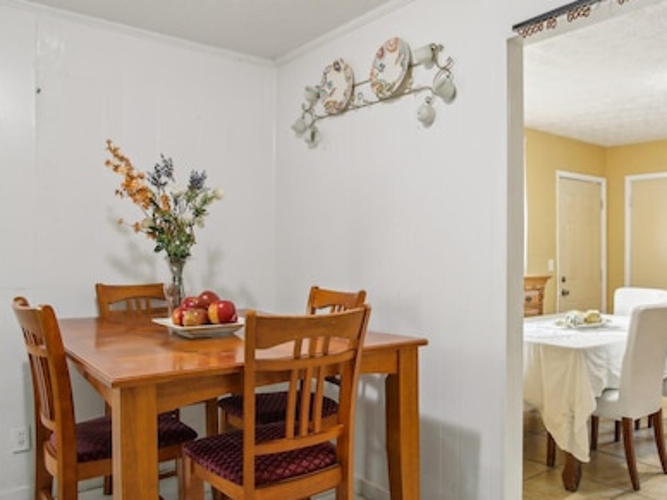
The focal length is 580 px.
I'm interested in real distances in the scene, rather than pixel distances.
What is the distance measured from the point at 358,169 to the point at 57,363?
1.66 metres

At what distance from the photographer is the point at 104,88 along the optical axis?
10.6 ft

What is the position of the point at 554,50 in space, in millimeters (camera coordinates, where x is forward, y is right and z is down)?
(3202, 1280, -1156)

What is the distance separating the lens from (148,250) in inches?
131

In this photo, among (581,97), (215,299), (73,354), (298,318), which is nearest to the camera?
(298,318)

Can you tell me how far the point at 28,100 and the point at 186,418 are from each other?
5.98 ft

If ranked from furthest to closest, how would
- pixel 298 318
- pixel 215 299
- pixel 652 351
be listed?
pixel 652 351, pixel 215 299, pixel 298 318

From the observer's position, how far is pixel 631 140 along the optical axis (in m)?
5.54

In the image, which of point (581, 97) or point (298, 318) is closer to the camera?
point (298, 318)

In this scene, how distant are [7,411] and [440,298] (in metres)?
2.12

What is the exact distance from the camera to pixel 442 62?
8.04 feet

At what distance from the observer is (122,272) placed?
10.7 feet

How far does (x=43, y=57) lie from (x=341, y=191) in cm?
157

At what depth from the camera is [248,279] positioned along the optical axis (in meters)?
3.64

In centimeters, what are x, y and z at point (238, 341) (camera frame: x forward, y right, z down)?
(220, -34, 34)

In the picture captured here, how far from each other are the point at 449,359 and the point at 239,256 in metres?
1.65

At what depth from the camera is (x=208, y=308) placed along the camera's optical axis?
2.31 m

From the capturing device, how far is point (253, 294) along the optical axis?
366 centimetres

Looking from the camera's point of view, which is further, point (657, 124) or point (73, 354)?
point (657, 124)

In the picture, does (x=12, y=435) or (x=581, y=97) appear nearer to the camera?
(x=12, y=435)

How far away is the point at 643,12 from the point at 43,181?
307cm

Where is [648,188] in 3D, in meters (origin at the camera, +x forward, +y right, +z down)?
(5.60, 3.27, -0.65)

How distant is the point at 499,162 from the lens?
2195 mm
